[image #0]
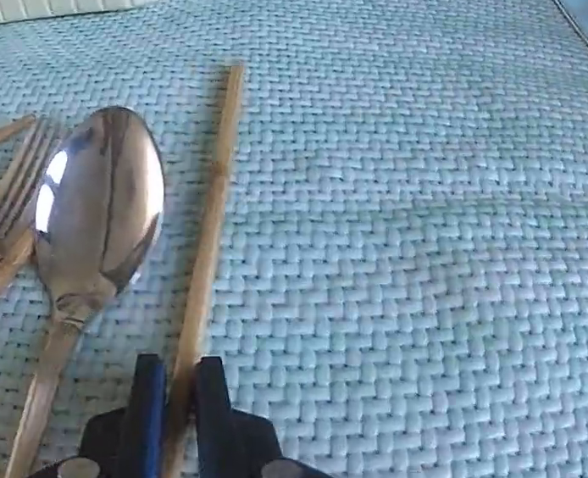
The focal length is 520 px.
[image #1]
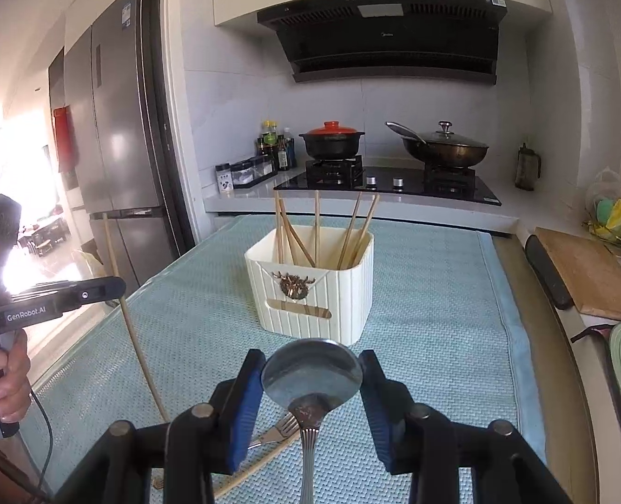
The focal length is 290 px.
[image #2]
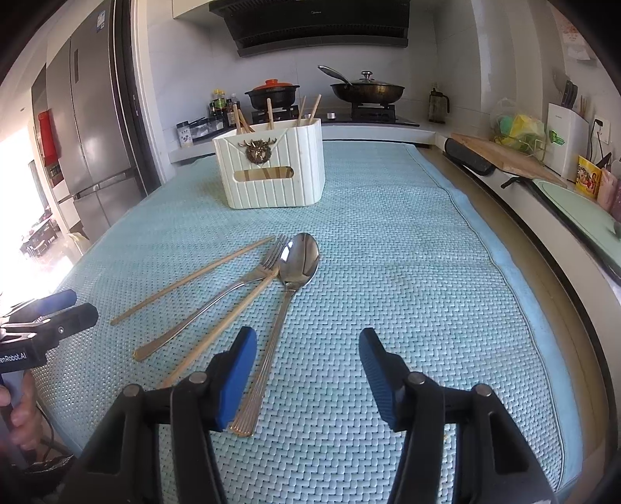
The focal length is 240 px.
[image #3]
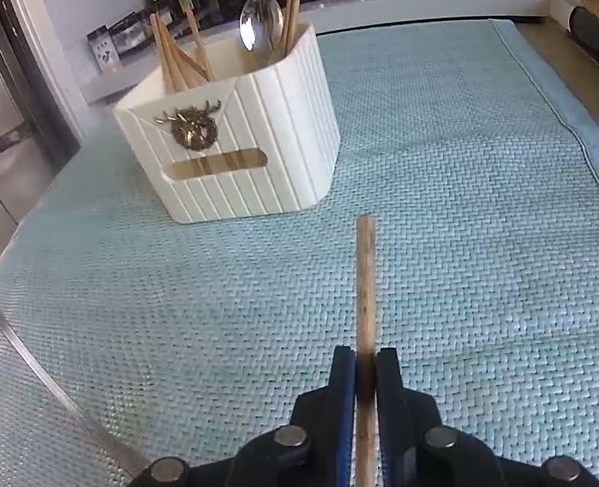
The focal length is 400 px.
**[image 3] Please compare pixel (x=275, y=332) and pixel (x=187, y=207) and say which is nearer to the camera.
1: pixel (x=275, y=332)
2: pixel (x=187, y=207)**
1: pixel (x=275, y=332)

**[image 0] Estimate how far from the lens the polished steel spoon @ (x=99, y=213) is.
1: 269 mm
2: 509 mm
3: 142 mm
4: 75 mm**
3: 142 mm

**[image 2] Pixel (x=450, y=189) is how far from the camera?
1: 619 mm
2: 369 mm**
2: 369 mm

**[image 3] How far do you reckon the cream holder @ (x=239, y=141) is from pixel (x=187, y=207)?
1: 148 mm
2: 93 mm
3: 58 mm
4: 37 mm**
2: 93 mm

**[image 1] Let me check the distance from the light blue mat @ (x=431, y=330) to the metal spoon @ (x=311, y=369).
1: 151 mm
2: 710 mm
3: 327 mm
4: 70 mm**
3: 327 mm

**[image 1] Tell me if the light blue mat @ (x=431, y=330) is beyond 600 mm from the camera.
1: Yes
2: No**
2: No

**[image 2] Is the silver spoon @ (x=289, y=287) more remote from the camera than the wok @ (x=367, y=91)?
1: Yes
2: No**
2: No

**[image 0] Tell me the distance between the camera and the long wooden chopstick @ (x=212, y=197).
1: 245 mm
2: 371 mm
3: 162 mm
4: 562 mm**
3: 162 mm

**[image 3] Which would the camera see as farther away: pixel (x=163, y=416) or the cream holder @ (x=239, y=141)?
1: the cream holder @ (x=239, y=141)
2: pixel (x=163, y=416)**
1: the cream holder @ (x=239, y=141)

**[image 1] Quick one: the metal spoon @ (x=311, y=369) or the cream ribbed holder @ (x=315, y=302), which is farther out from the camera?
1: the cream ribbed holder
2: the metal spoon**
1: the cream ribbed holder

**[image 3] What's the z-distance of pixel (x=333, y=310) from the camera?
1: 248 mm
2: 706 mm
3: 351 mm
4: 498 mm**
1: 248 mm

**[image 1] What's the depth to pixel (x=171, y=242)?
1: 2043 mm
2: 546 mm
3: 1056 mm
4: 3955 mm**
3: 1056 mm

